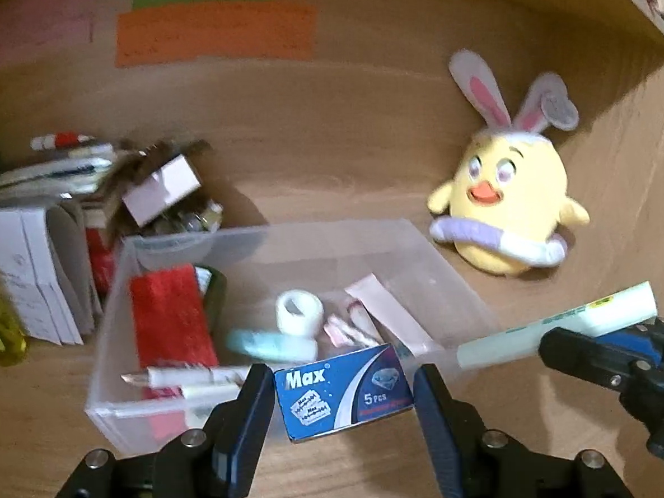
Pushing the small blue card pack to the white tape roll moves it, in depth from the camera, farther
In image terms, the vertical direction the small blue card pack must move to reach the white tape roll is up.
